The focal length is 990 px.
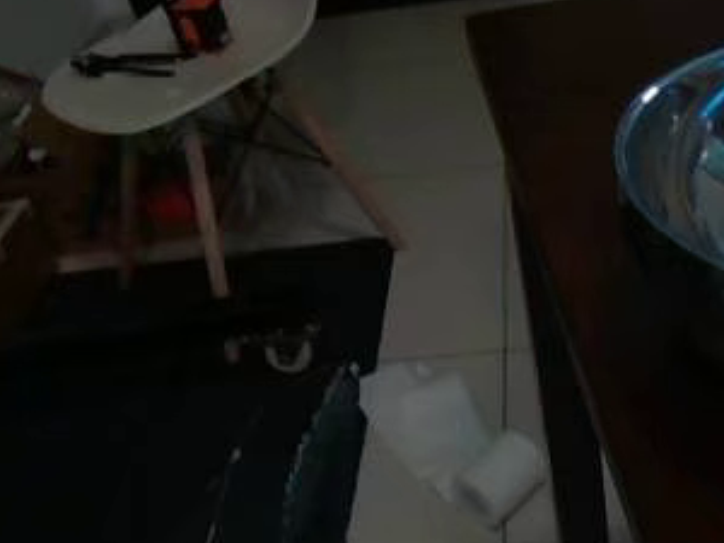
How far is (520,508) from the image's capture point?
107.4 centimetres

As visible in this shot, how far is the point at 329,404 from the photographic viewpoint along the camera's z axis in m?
0.095

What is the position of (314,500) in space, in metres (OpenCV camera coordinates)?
(-0.004, 0.020, 0.087)

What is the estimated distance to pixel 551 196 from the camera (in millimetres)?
417

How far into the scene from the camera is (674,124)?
342 millimetres

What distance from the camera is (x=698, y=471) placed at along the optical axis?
290mm

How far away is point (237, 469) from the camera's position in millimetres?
85

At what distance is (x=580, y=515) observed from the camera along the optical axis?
0.787 metres

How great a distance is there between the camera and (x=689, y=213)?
0.331 metres

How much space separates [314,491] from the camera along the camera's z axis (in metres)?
0.087

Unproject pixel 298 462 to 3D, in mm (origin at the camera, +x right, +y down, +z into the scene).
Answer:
(-5, 16, 85)
